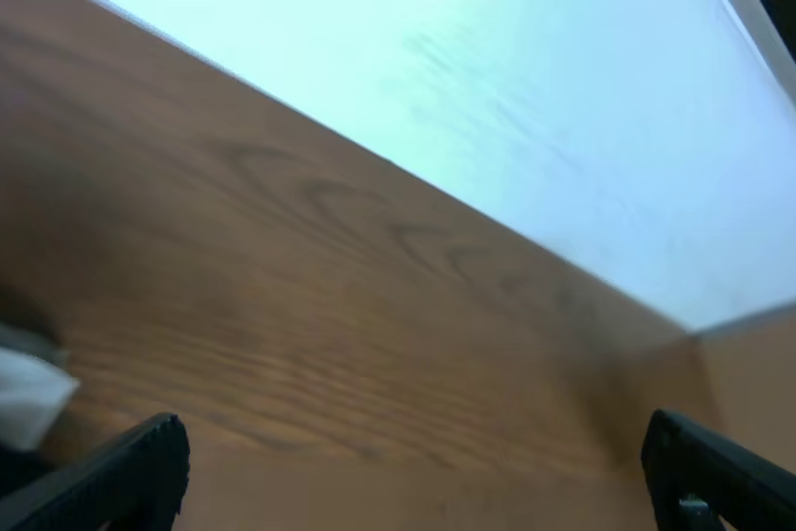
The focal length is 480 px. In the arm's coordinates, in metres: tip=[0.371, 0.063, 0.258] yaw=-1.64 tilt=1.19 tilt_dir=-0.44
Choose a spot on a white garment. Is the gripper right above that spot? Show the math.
White garment: pixel (0, 393)
Where the gripper would land: (81, 527)
Error right in the picture ≈ -0.062 m
Error up in the picture ≈ 0.055 m
Picture right, in the arm's axes = (cos(yaw), sin(yaw)) = (cos(-1.64), sin(-1.64)) = (-0.069, -0.998)
Picture up, in the arm's axes = (-sin(yaw), cos(yaw)) = (0.998, -0.069)
Move = error right × picture right + error up × picture up = -0.062 × (-0.069, -0.998) + 0.055 × (0.998, -0.069) = (0.059, 0.058) m
Target = tip + move = (0.371, 0.063) + (0.059, 0.058) = (0.430, 0.121) m
Distance to move = √(0.059² + 0.058²) = 0.083 m
Lined up (within 0.02 m)? 0.083 ≥ 0.02, so no
